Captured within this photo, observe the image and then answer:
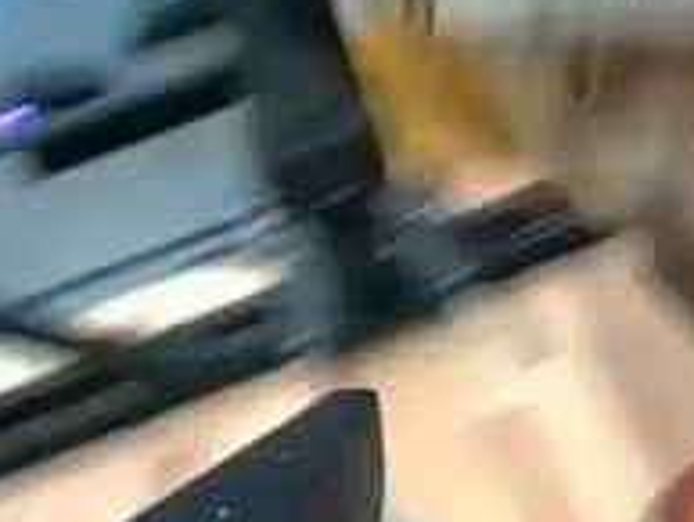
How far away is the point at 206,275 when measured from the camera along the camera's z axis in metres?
0.936

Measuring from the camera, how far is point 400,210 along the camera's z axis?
816 millimetres

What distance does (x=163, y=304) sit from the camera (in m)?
0.921

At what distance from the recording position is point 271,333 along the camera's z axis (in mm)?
797

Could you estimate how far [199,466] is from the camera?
736 mm

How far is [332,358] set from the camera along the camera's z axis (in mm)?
777

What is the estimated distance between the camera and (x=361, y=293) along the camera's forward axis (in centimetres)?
77.6

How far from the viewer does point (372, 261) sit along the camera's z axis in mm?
771

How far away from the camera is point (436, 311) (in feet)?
2.542
